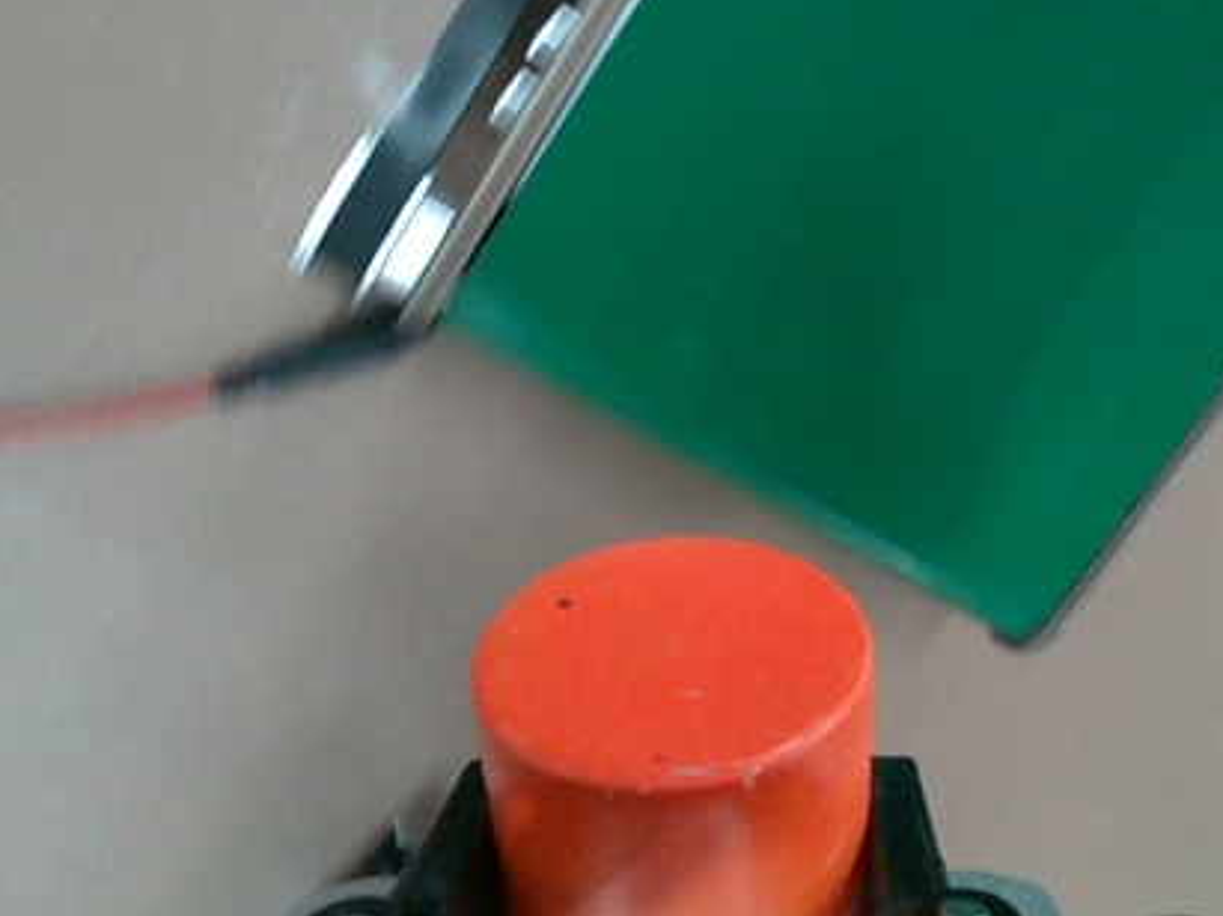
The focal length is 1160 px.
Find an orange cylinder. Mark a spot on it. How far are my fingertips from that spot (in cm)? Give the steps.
Where the fingertips would meet: pixel (692, 820), depth ≈ 16.4 cm
Orange cylinder: pixel (673, 691), depth ≈ 12.5 cm
Forward = object depth − fingertip depth = 12.5 − 16.4 = -3.9 cm
Right of the fingertips ≈ 0.0 cm
Down from the fingertips ≈ -2.9 cm
Straight-line distance = √(forward² + right² + down²) = √((-3.9)² + 0.0² + (-2.9)²) = 4.9 cm
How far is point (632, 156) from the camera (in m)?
0.214
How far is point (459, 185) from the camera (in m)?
0.217
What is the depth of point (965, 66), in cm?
21.9
